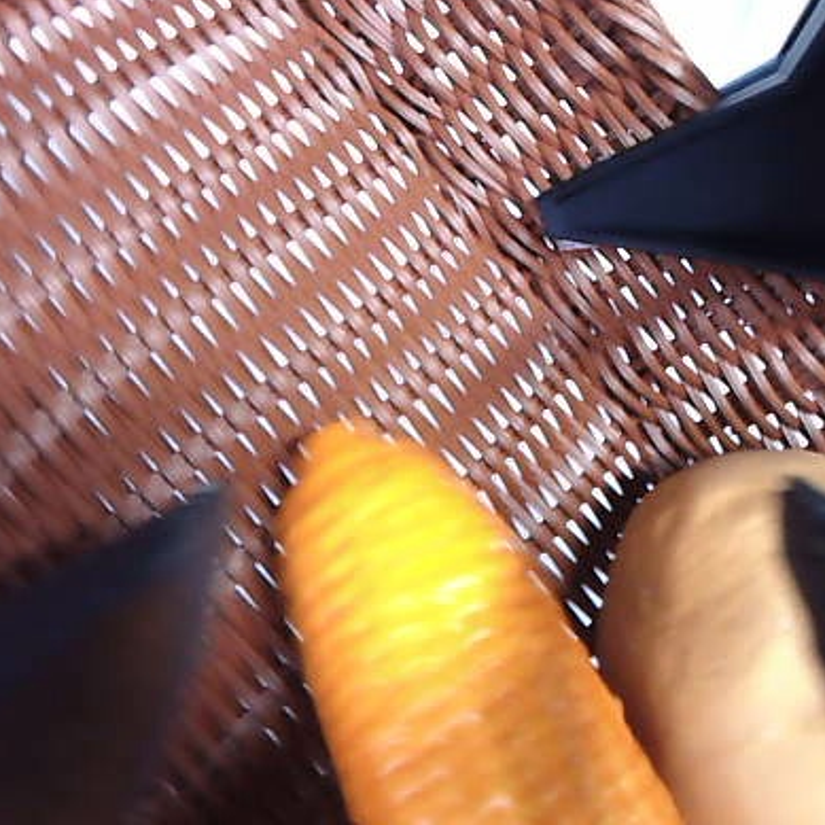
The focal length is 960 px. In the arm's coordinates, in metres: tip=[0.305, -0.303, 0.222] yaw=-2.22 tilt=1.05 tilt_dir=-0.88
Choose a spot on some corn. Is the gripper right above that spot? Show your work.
Corn: at (450, 637)
Spot straight below the gripper: (395, 635)
Gap right in the image ≈ 0.009 m
Gap up in the image ≈ 0.001 m
Image right, in the arm's axes = (cos(yaw), sin(yaw)) = (cos(-2.22), sin(-2.22)) = (-0.605, -0.797)
Image up, in the arm's axes = (-sin(yaw), cos(yaw)) = (0.797, -0.605)
Move = gap right × image right + gap up × image up = 0.009 × (-0.605, -0.797) + 0.001 × (0.797, -0.605) = (-0.005, -0.008) m
Target = tip + move = (0.305, -0.303) + (-0.005, -0.008) = (0.300, -0.311) m
Length of the move = √((-0.005)² + (-0.008)²) = 0.009 m
Lined up (within 0.02 m)? 0.009 < 0.02, so yes
